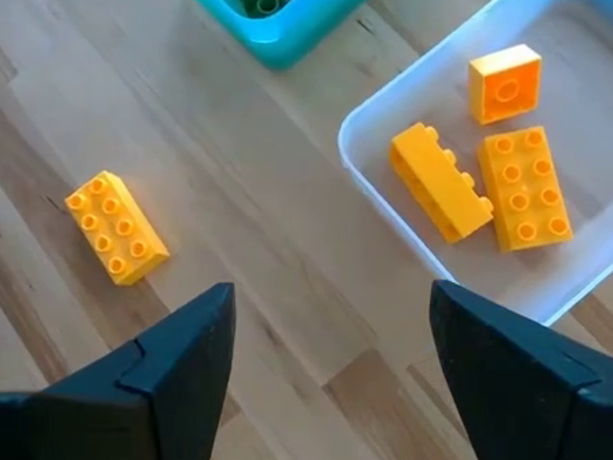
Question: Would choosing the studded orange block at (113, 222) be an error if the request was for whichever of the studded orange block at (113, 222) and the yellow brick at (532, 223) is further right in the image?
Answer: Yes

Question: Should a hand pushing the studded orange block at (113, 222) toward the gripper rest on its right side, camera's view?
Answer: No

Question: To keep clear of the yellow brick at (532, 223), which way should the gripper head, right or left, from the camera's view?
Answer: Left

